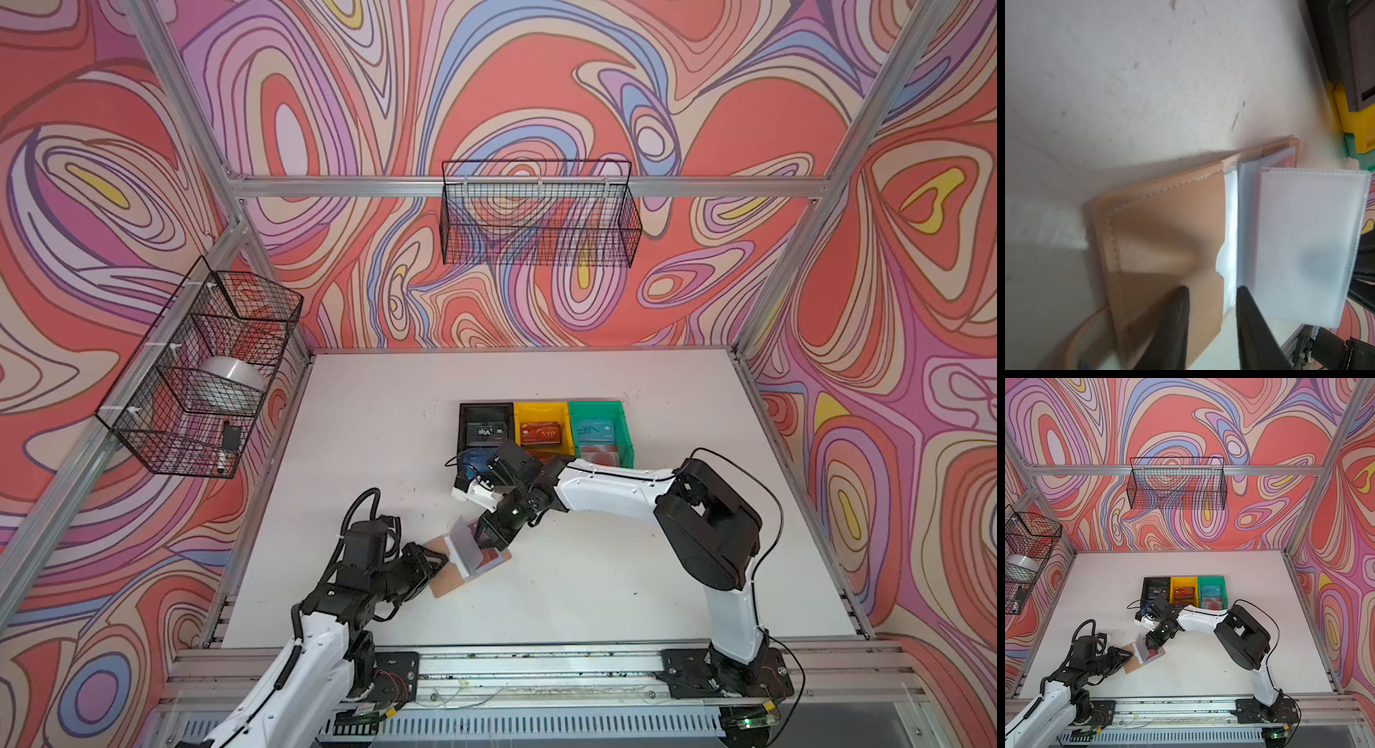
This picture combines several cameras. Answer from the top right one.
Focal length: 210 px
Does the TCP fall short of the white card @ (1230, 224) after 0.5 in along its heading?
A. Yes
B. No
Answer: A. Yes
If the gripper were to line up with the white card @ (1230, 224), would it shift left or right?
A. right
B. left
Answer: A. right
